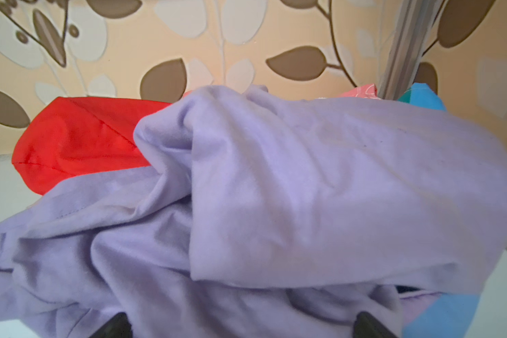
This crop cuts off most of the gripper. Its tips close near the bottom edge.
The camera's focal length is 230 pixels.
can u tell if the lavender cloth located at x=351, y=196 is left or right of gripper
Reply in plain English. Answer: To grasp the lavender cloth located at x=351, y=196, the jaws have to slide right.
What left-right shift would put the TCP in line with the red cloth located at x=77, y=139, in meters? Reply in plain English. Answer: With respect to the gripper tips, the lateral displacement of the red cloth located at x=77, y=139 is 0.139 meters to the left.
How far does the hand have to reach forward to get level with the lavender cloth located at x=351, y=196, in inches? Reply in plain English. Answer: Along where the gripper points, the separation between its tips and the lavender cloth located at x=351, y=196 is 2.3 inches.
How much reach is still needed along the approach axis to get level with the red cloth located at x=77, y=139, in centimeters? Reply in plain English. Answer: The along-axis distance from the fingertips to the red cloth located at x=77, y=139 works out to 13.7 centimeters.
